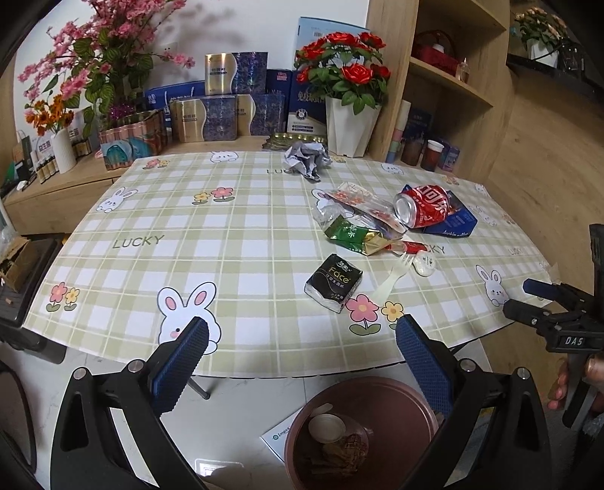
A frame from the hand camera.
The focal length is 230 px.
Q1. depth relative to the camera, the card @ (275, 437) vs the black tissue pack @ (333, 283): farther or closer?
[1] closer
[2] farther
A1. [2]

Q2. Is the card @ (275, 437) farther from or closer to the camera than the pale plastic fork @ (390, 279)? State which.
[1] farther
[2] closer
A2. [1]

Q3. On the screen, to get to the black tissue pack @ (333, 283), which vertical direction does the brown bin @ (362, 434) need to take?
[1] down
[2] up
A3. [2]

Q4. The card @ (275, 437) doesn't move. Which way, right or left, does the crushed red can @ (422, 205) need to travel in the image to reach it?
[1] right
[2] left
A4. [2]

Q5. Could you work out how the card @ (275, 437) must move to reach the brown bin @ (362, 434), in terms of the camera's left/right, up/down and forward/back?
[1] right by 21.6cm, up by 1.1cm, back by 0.9cm
[2] left by 21.6cm, up by 1.1cm, back by 0.9cm
A5. [1]

Q6. Given a maximum jaw aperture of 2.1cm, is the black tissue pack @ (333, 283) narrow enough to be grasped between the jaws?
[1] No
[2] Yes
A6. [1]

Q7. Which direction, right or left, gets the pale plastic fork @ (390, 279) over to the card @ (275, 437)?
[1] left
[2] right
A7. [1]

Q8. In camera terms, the target is the green-gold wrapper @ (354, 236): what left/right, up/down and forward/back move should the card @ (275, 437) make to get there?
[1] left by 13.8cm, up by 49.1cm, back by 11.8cm
[2] right by 13.8cm, down by 49.1cm, back by 11.8cm
[3] left by 13.8cm, down by 49.1cm, back by 11.8cm
[4] right by 13.8cm, up by 49.1cm, back by 11.8cm
A8. [4]

